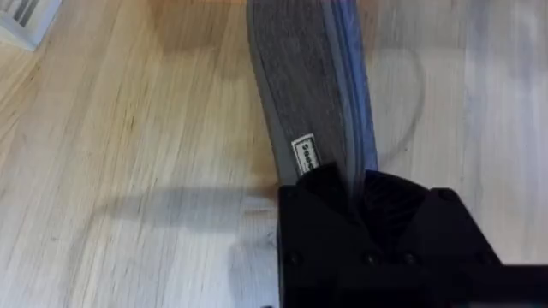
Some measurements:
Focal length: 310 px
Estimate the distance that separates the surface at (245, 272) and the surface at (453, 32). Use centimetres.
29.6

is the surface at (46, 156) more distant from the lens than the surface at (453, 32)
no

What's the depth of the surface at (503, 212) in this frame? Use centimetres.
27.3

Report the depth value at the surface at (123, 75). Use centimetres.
25.8

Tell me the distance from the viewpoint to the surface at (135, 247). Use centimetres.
23.3

